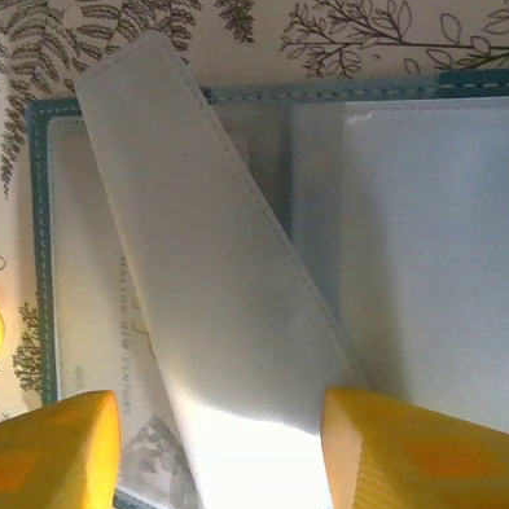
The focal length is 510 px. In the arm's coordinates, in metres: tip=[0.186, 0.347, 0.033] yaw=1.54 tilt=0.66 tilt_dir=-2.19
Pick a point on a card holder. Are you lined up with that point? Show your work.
Card holder: at (319, 153)
Where the gripper would land if it went straight down: (234, 406)
Error right in the picture: about 0.015 m
Error up in the picture: about 0.047 m
Picture right, in the arm's axes = (cos(yaw), sin(yaw)) = (cos(1.54), sin(1.54)) = (0.031, 1.000)
Picture up, in the arm's axes = (-sin(yaw), cos(yaw)) = (-1.000, 0.031)
Move = error right * picture right + error up * picture up = 0.015 * (0.031, 1.000) + 0.047 * (-1.000, 0.031) = (-0.047, 0.016) m
New position = tip + move = (0.186, 0.347) + (-0.047, 0.016) = (0.139, 0.363) m
Distance to move = sqrt((-0.047)^2 + 0.016^2) = 0.050 m
Lined up (within 0.02 m)? 0.050 >= 0.02, so no
